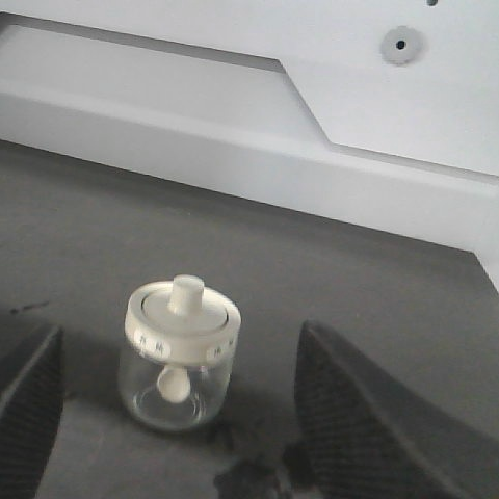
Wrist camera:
the jar width	7.7 cm
the jar length	11.2 cm
front-most of the white back wall panel, the jar	The jar
